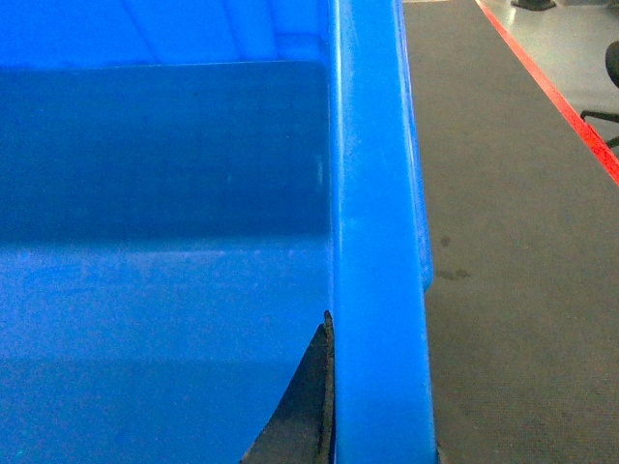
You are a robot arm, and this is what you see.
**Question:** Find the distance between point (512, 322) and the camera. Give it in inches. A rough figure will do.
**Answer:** 15 inches

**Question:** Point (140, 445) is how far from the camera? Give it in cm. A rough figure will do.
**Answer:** 20 centimetres

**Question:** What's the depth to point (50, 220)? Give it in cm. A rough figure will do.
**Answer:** 25 centimetres

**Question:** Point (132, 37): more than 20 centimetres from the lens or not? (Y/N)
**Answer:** Y

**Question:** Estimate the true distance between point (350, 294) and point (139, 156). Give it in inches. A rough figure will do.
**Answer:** 10 inches

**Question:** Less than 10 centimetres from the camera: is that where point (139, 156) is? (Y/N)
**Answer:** N

